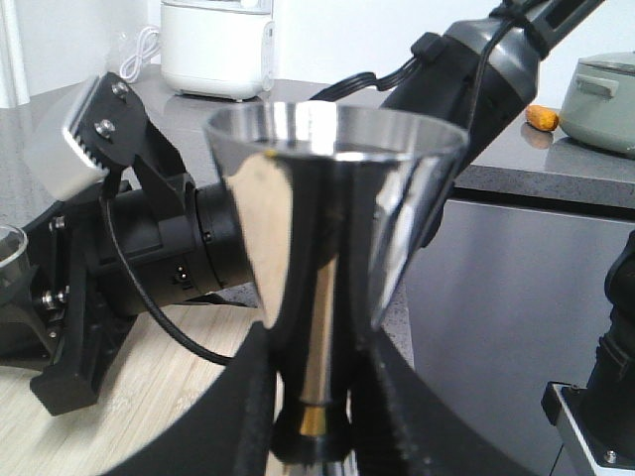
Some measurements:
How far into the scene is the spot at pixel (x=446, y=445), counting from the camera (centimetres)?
About 6.8 centimetres.
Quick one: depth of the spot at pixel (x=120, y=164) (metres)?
Approximately 0.208 metres.
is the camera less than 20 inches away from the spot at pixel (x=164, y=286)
yes
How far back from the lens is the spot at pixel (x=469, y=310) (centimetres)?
It's 81.8 centimetres away.
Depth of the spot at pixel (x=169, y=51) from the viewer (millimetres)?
927 millimetres.
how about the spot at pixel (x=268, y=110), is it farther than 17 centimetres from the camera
no
